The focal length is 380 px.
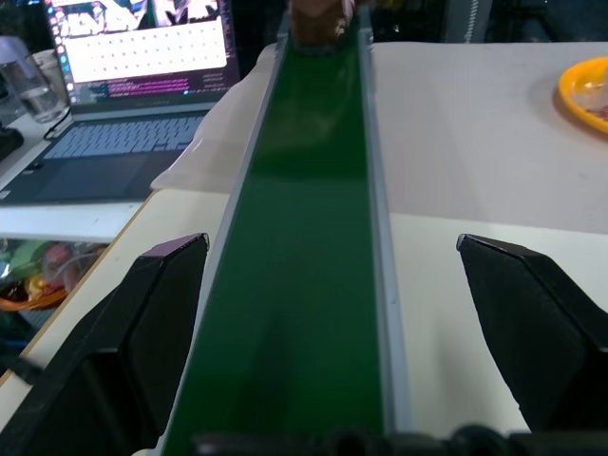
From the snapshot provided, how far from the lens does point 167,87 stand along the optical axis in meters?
0.597

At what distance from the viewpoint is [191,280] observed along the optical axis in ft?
0.295

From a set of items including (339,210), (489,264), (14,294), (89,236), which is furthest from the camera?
(14,294)

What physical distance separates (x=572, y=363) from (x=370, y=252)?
109mm

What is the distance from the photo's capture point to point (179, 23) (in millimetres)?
572

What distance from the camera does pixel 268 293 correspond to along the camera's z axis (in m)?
0.151

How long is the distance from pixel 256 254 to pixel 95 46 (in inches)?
24.48

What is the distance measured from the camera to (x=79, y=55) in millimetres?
612

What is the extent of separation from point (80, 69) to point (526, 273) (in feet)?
2.415

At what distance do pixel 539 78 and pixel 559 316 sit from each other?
0.452 metres

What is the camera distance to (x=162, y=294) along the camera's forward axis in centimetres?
7.2

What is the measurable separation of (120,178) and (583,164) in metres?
0.515

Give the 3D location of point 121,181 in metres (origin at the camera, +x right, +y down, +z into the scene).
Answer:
(-0.242, -0.062, 0.495)

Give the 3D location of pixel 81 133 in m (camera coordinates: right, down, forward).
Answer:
(-0.363, -0.155, 0.605)

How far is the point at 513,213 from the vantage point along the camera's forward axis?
0.912ft

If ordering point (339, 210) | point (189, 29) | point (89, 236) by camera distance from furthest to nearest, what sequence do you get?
point (189, 29) > point (89, 236) > point (339, 210)

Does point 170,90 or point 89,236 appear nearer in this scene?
point 89,236

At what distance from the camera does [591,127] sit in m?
0.340

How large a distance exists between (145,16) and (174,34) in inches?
2.12

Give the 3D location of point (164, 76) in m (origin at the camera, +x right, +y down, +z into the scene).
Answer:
(-0.222, -0.242, 0.594)

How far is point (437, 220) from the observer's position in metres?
0.278

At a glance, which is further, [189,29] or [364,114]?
[189,29]

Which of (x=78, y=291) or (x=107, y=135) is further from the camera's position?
(x=107, y=135)
